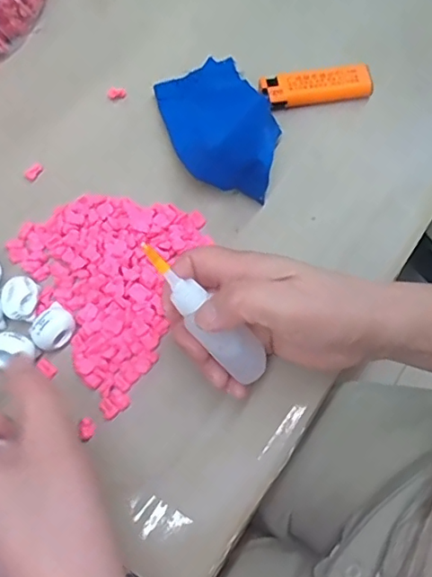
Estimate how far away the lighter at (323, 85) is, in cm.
40.2
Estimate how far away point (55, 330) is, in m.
0.320
